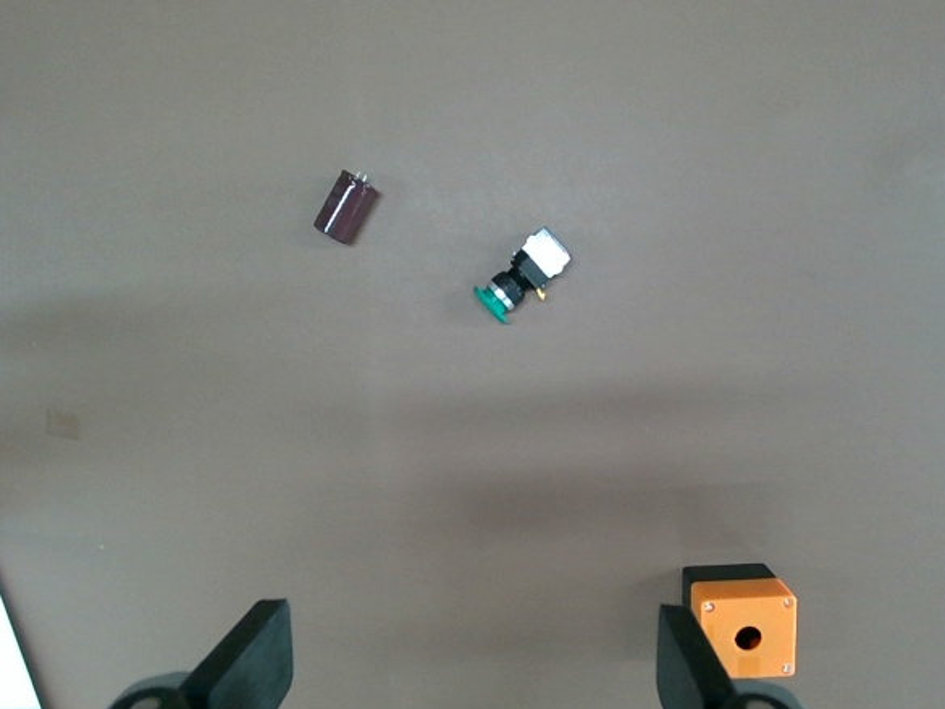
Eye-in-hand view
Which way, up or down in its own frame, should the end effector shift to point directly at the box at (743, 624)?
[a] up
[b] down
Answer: [b]
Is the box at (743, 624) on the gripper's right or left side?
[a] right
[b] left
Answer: [a]
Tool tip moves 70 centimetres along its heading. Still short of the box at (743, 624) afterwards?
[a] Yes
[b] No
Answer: [b]
